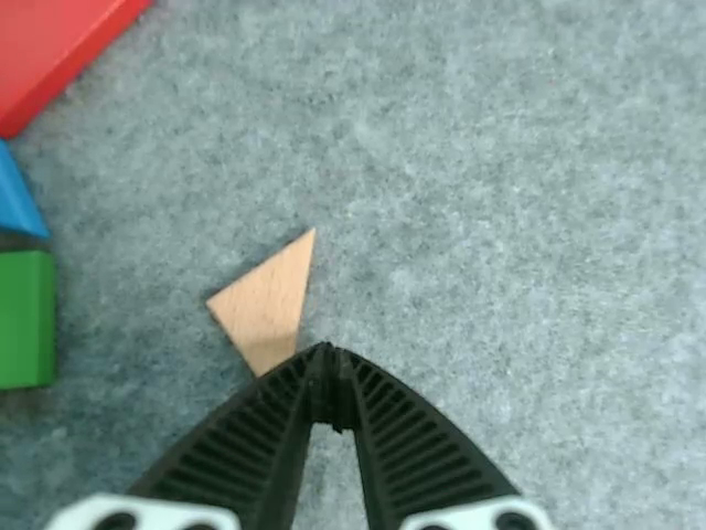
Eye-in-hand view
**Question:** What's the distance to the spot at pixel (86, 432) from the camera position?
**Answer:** It's roughly 5 in from the lens.

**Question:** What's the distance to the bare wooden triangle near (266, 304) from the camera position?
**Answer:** It's roughly 5 in from the lens.

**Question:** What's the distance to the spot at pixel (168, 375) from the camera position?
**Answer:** It's roughly 5 in from the lens.

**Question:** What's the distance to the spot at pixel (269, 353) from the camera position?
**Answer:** It's roughly 5 in from the lens.

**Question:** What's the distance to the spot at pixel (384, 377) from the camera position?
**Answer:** It's roughly 4 in from the lens.

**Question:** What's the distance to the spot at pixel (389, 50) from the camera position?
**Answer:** It's roughly 6 in from the lens.

